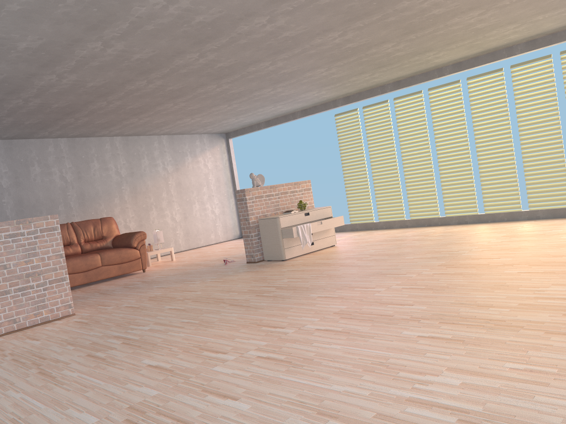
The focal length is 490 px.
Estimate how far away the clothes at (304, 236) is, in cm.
667.6
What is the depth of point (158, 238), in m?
8.865
